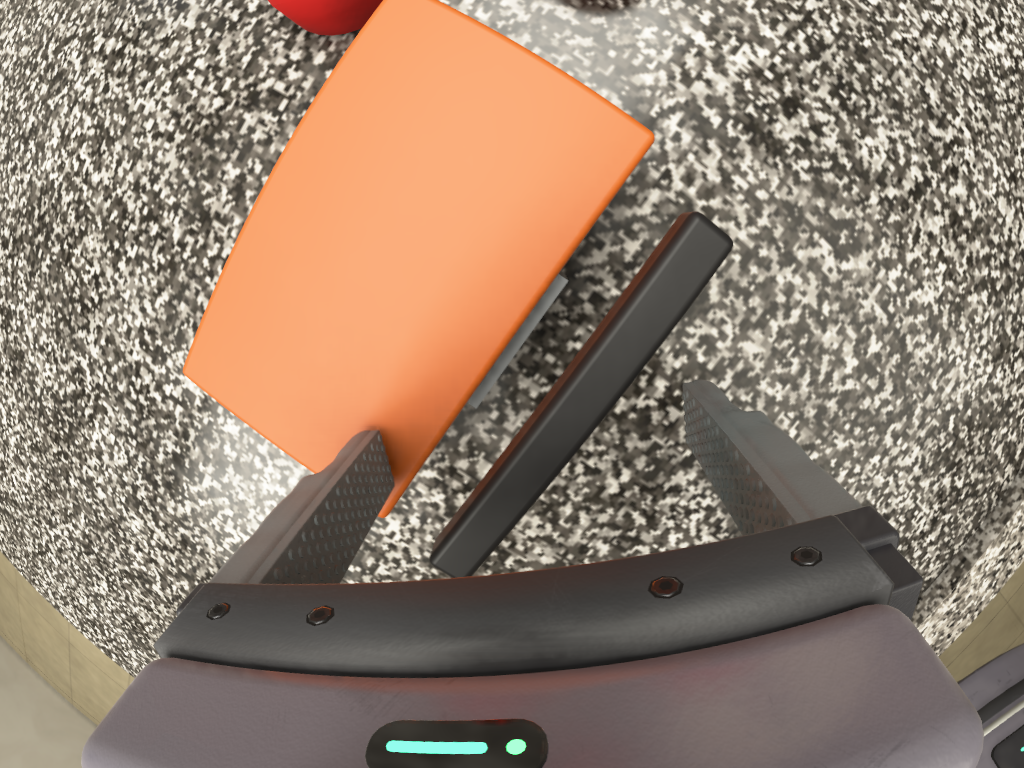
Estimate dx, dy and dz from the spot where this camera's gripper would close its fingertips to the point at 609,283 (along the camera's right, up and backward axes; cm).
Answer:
(4.0, 6.8, -6.0)

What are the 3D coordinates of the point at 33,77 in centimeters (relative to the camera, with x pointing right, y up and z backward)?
(-36.1, 23.1, -21.7)

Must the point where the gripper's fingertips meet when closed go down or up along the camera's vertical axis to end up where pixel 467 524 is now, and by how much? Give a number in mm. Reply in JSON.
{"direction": "down", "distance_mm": 25}

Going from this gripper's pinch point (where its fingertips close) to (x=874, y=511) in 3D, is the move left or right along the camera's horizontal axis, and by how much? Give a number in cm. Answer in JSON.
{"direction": "right", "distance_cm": 6.0}

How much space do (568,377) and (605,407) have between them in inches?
0.54

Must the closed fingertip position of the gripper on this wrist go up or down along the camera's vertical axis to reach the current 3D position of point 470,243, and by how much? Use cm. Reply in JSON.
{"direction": "up", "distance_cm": 6.6}

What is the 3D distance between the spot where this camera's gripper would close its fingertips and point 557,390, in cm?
4.1

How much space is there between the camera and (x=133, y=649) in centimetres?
36.7

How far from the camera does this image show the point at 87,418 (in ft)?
0.955

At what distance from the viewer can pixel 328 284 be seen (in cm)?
17.5

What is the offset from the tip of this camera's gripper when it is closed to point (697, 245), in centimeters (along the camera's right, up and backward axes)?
(4.3, 5.7, 5.4)

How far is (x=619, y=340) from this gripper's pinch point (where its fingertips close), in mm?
59

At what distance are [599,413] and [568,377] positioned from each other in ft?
0.045

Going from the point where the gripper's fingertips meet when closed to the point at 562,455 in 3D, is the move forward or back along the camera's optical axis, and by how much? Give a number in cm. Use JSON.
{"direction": "back", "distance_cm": 3.5}

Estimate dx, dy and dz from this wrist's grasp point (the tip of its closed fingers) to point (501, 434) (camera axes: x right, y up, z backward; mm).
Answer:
(-13, -7, -87)

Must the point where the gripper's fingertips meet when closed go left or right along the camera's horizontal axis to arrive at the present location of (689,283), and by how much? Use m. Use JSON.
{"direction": "right", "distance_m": 0.041}

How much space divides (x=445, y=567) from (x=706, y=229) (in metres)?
0.133

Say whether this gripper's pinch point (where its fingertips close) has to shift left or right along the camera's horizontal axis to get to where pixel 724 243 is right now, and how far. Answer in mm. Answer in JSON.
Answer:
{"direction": "right", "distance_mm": 51}

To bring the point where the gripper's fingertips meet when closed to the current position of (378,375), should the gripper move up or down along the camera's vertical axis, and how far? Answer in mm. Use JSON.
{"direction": "up", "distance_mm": 22}

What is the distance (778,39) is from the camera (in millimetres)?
200
